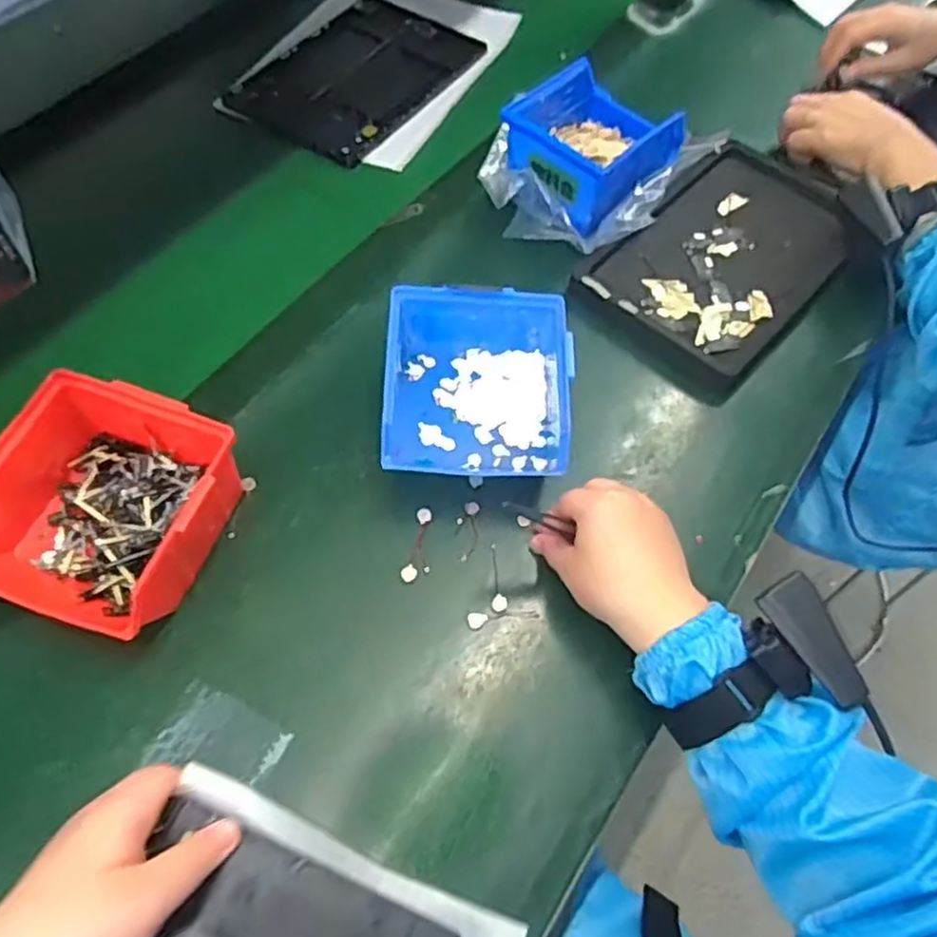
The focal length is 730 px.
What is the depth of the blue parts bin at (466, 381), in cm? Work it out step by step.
Opposite edges: (383, 376), (575, 376)
Actual size ≈ 13.3 cm
Size in pixels = 575 - 383 = 192 px
Distance = focal length * actual size / size in pixels = 730 * 13.3 / 192 = 50.6 cm
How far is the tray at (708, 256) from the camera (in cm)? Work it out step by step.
Opposite edges: (644, 350), (832, 188)
Actual size ≈ 20.9 cm
Size in pixels = sqrt((832 - 644)^2 + (350 - 188)^2) = 248 px
Distance = focal length * actual size / size in pixels = 730 * 20.9 / 248 = 61.5 cm
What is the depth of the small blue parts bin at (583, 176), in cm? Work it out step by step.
Opposite edges: (684, 115), (573, 227)
Actual size ≈ 13.7 cm
Size in pixels = sqrt((684 - 573)^2 + (227 - 115)^2) = 158 px
Distance = focal length * actual size / size in pixels = 730 * 13.7 / 158 = 63.3 cm
